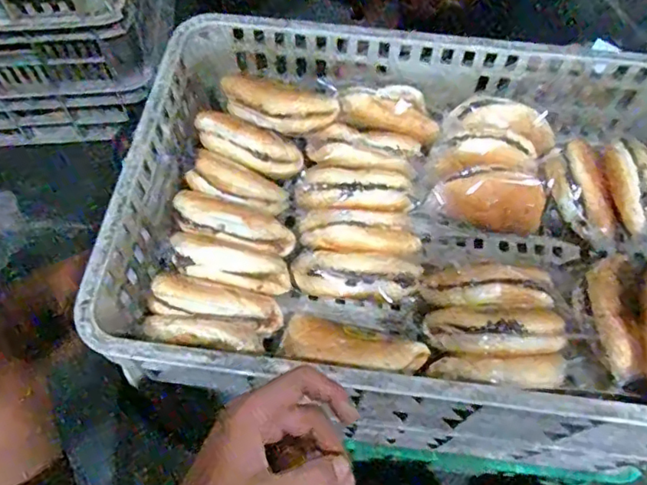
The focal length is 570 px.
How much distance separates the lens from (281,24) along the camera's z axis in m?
0.683

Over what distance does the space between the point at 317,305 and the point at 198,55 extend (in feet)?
1.167

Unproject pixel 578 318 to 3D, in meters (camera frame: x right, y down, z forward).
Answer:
(0.269, 0.081, 0.599)

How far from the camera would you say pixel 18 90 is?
1.086 m

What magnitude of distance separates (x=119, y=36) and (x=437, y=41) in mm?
587

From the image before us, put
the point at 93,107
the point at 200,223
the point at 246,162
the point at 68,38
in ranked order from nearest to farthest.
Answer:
1. the point at 200,223
2. the point at 246,162
3. the point at 68,38
4. the point at 93,107

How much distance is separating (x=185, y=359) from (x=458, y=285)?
0.293m

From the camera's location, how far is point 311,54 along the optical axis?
71.1 centimetres

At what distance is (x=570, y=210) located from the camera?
0.660 meters

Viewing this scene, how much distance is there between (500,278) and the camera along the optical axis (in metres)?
0.591

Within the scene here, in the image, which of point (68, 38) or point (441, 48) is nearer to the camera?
point (441, 48)

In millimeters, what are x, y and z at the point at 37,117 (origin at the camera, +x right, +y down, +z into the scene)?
(-582, -254, 1155)

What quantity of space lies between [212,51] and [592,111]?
19.52 inches

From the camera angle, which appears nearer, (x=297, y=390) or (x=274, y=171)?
(x=297, y=390)

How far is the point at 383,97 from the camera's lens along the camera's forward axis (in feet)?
2.292

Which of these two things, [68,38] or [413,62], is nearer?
[413,62]

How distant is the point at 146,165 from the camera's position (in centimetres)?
60.9

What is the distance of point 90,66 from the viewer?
41.12 inches

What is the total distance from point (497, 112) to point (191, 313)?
428 mm

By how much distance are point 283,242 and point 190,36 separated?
0.288m

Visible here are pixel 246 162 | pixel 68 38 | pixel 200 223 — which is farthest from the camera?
pixel 68 38

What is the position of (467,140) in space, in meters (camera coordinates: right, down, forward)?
(0.171, -0.121, 0.675)

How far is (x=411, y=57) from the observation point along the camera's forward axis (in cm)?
68.9
